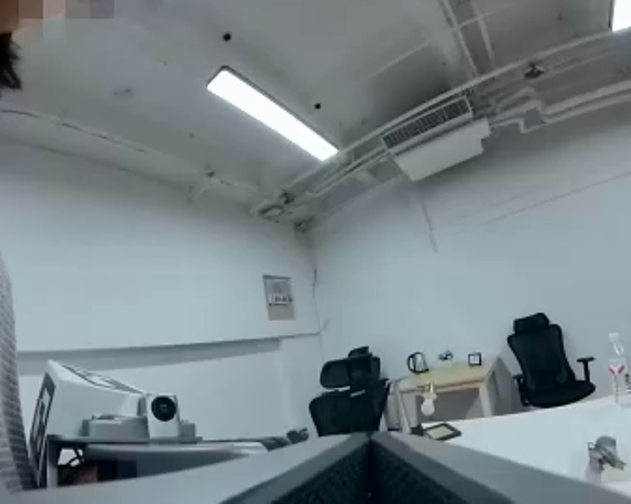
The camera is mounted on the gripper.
the surface at (510,120) or the surface at (418,326) nearer camera - The surface at (510,120)
the surface at (362,79)–the surface at (298,40) distance - 0.63 metres
true distance the surface at (233,429) to the surface at (321,268) - 2.39 metres
viewer distance to the surface at (362,79) - 2.36 metres
the surface at (321,268) camera distance - 4.09 metres
